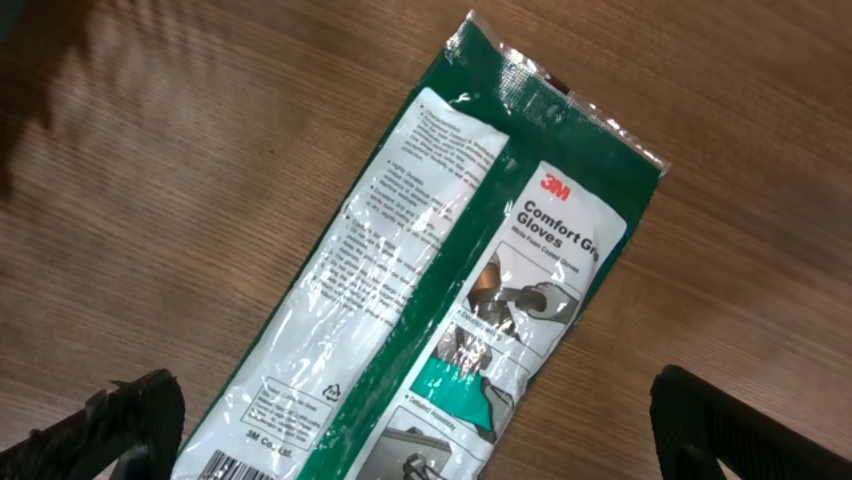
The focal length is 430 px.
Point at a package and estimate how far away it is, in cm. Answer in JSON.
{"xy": [481, 228], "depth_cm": 22.2}
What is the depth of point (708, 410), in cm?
7.2
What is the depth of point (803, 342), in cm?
25.4
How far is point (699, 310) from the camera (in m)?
0.246
